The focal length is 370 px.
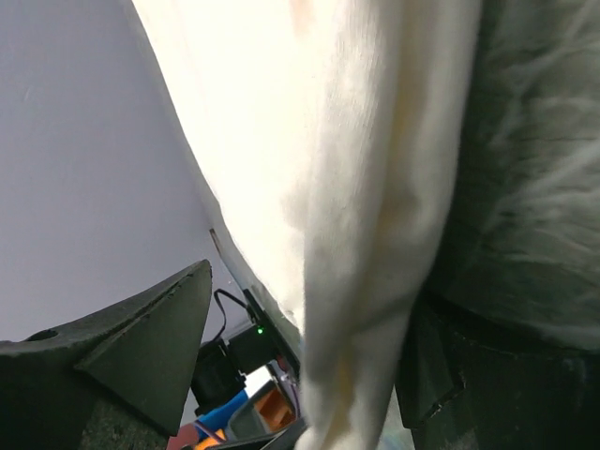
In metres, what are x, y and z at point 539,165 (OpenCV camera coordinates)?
(0.046, -0.011, 0.072)

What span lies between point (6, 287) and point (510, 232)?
80.2cm

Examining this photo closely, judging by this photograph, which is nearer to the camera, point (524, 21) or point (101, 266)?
point (524, 21)

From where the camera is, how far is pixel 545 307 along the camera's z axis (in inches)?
3.39

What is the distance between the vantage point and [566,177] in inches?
2.69

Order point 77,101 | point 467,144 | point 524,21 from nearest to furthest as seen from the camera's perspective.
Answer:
point 524,21, point 467,144, point 77,101

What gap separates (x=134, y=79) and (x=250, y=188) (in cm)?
51.9

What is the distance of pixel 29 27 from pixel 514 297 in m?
0.670

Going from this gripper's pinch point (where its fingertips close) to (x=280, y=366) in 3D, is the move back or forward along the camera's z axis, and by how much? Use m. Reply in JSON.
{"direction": "forward", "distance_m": 0.448}

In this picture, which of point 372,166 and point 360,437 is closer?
point 372,166

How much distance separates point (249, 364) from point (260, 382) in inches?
3.68

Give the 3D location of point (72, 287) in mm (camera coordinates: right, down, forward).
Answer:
(-446, 122, 693)

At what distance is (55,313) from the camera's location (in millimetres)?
697

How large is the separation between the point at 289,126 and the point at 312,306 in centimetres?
7.2

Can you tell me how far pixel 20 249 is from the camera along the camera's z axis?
2.036ft

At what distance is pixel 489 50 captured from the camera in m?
0.070

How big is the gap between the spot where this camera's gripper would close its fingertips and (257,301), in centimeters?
48.7

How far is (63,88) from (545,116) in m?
0.666

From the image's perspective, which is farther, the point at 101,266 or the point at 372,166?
the point at 101,266

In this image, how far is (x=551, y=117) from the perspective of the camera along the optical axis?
66mm

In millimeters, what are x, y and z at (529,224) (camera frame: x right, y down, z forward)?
(49, 0, 80)

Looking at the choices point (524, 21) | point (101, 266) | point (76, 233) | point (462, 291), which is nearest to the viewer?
point (524, 21)

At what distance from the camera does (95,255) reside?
0.688 m

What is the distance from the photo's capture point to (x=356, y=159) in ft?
0.255

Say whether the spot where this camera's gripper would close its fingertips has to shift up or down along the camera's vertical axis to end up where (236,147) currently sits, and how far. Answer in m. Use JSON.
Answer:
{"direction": "up", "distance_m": 0.057}

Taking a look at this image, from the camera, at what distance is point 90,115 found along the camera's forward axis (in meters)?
0.586

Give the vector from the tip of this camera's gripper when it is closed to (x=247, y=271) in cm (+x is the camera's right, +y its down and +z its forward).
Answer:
(-8.3, 5.3, 40.0)
